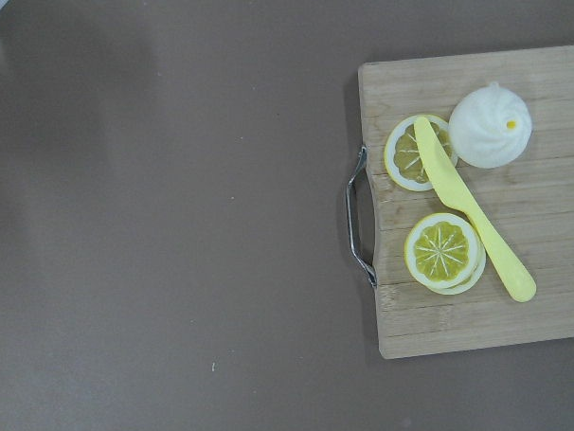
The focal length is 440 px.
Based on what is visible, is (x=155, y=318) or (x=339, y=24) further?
(x=155, y=318)

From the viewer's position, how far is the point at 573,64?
34.2 cm

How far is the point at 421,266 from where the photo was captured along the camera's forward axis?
1.115 feet

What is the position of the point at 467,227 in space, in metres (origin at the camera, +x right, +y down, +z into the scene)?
(0.138, 0.009, 0.338)

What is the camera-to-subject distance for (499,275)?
0.355 metres

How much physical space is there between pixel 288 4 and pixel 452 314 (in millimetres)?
281

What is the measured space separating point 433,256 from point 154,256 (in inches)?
8.74

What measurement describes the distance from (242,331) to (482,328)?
7.93 inches

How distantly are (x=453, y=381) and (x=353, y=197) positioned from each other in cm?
18.8

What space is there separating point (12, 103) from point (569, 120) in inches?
17.18

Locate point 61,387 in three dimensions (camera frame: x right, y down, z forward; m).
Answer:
(-0.191, 0.146, 0.372)

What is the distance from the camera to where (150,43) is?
33.8cm

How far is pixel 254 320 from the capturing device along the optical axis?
373 millimetres

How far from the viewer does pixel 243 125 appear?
351mm

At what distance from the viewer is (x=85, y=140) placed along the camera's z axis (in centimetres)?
34.6

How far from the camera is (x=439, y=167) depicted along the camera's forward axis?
1.109ft

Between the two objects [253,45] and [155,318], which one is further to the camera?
[155,318]

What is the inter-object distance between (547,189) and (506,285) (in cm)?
8.4

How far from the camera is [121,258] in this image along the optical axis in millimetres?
360

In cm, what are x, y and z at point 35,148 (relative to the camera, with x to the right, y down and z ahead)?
(-19.7, -5.3, 34.5)
